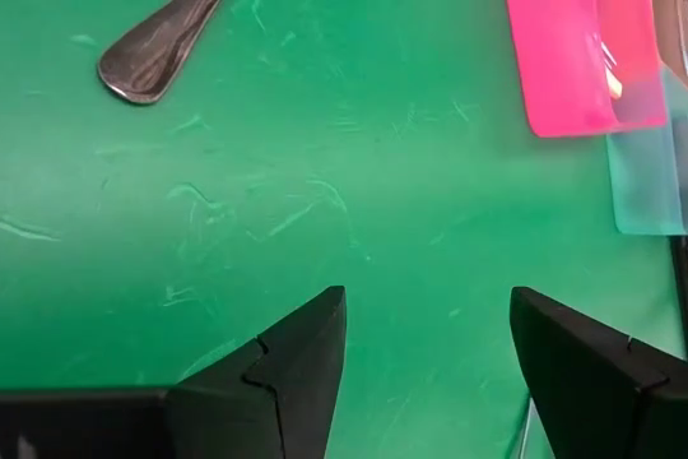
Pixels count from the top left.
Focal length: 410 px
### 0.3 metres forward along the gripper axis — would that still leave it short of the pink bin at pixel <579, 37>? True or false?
False.

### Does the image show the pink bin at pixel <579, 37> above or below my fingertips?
In the image, the pink bin at pixel <579, 37> is above the fingertips.

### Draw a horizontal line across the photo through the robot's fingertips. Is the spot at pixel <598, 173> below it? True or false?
False.

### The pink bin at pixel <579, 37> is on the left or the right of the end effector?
Right, I think.

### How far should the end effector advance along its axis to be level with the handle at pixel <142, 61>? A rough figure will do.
2 inches forward.

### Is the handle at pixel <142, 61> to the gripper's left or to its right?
I'd say left.

